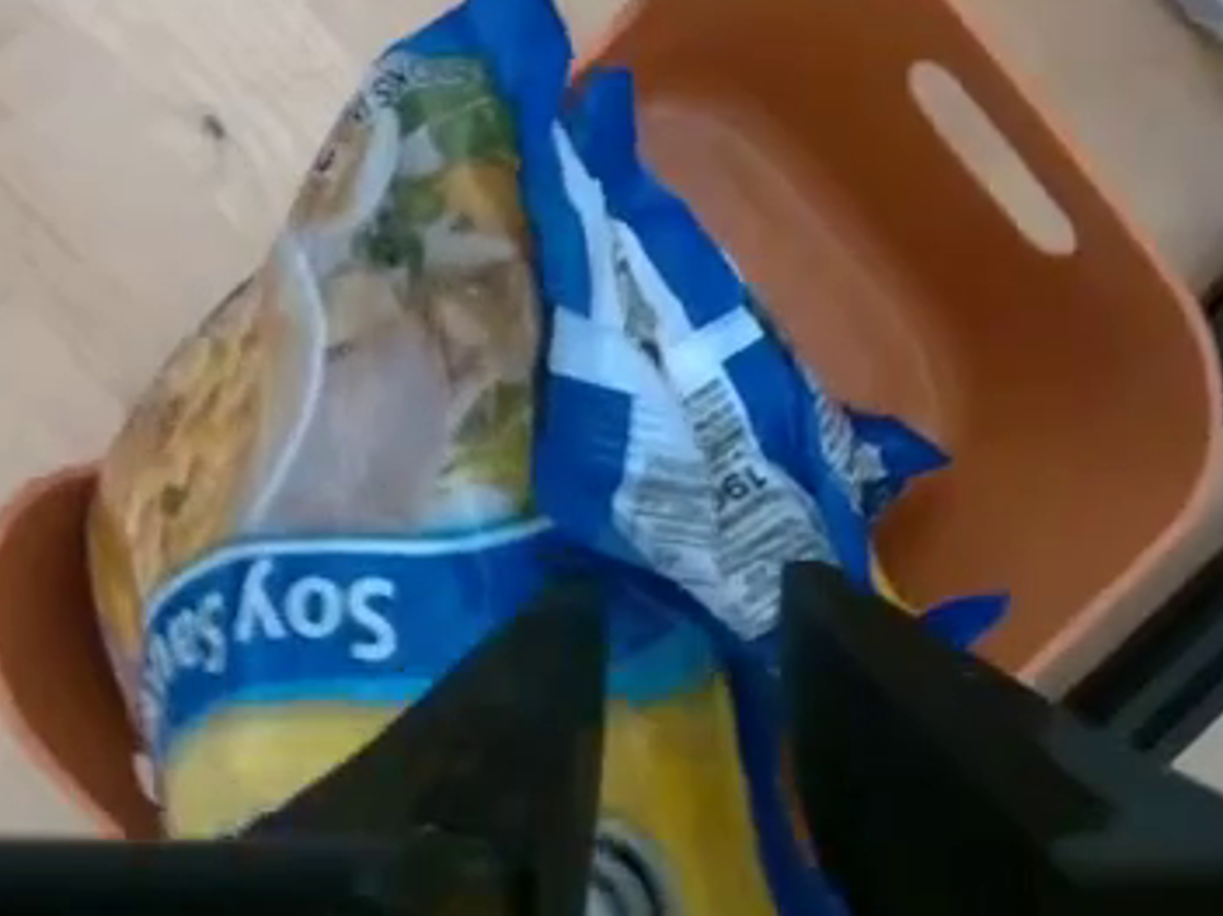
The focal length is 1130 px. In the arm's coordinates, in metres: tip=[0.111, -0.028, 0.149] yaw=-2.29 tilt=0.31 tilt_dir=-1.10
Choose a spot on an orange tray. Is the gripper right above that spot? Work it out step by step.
Orange tray: pixel (991, 304)
Where the gripper would land: (542, 439)
Gap right in the picture ≈ 0.096 m
Gap up in the picture ≈ 0.033 m
Picture right, in the arm's axes = (cos(yaw), sin(yaw)) = (cos(-2.29), sin(-2.29)) = (-0.659, -0.752)
Picture up, in the arm's axes = (-sin(yaw), cos(yaw)) = (0.752, -0.659)
Move = gap right · picture right + gap up · picture up = 0.096 · (-0.659, -0.752) + 0.033 · (0.752, -0.659) = (-0.038, -0.094) m
New position = tip + move = (0.111, -0.028) + (-0.038, -0.094) = (0.073, -0.122) m
Distance to move = √((-0.038)² + (-0.094)²) = 0.101 m
Lined up (within 0.02 m)? 0.101 ≥ 0.02, so no
